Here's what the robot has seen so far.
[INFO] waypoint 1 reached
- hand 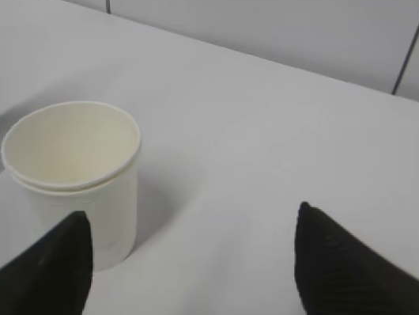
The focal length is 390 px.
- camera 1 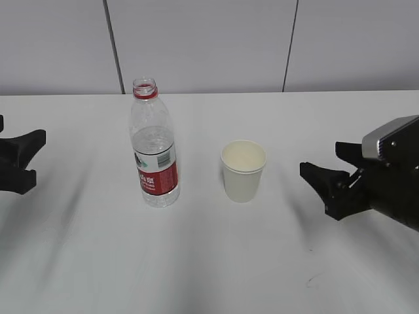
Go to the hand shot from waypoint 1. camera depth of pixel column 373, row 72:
45.1 centimetres.
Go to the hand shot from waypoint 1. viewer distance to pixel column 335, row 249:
9.5 centimetres.
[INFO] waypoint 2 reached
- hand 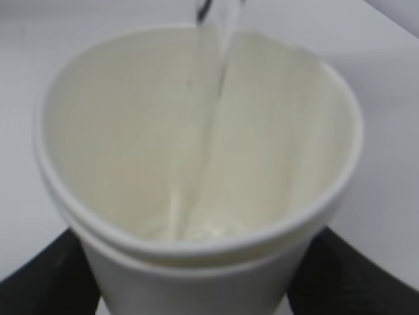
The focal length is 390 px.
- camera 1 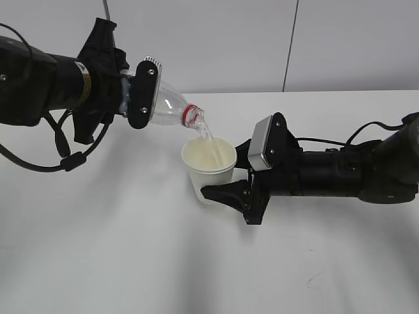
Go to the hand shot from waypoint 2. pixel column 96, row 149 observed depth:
10.8 centimetres.
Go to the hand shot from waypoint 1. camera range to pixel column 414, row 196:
31.1 centimetres.
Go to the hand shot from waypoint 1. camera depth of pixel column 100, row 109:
23.6 centimetres.
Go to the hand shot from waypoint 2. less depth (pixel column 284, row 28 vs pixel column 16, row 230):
Pixel column 16, row 230.
